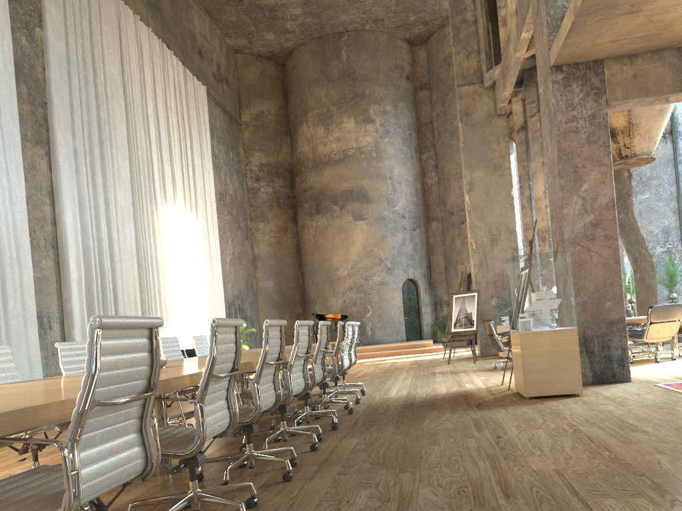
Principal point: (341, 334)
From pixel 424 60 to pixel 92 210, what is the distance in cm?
1602

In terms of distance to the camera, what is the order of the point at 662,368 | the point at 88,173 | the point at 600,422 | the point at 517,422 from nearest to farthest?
the point at 600,422 → the point at 517,422 → the point at 662,368 → the point at 88,173

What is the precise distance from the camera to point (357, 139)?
2086 centimetres

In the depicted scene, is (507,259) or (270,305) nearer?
(507,259)

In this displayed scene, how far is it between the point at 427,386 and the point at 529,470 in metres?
5.12

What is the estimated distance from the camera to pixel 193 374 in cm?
299

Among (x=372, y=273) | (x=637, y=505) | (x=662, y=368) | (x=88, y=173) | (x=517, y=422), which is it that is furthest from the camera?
(x=372, y=273)

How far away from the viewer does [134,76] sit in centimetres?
1329

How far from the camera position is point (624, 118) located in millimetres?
10800

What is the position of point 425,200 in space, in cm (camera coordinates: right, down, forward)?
(323, -515, 2246)

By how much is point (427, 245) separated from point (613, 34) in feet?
52.4

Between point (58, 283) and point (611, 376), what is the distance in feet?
29.0

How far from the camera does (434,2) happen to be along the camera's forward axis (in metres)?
19.5

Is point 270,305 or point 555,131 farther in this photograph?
point 270,305

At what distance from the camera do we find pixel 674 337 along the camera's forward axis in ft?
30.1

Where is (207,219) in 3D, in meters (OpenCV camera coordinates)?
(-3.86, -3.32, 16.92)

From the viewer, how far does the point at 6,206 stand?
8801mm

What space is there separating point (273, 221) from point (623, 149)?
13.6m

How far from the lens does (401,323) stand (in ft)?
69.1

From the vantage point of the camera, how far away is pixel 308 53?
21338mm

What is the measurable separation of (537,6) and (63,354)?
6.92 meters

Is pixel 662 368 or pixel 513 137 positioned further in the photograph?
pixel 513 137

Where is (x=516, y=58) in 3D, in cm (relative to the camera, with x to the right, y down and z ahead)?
(327, -515, 1089)
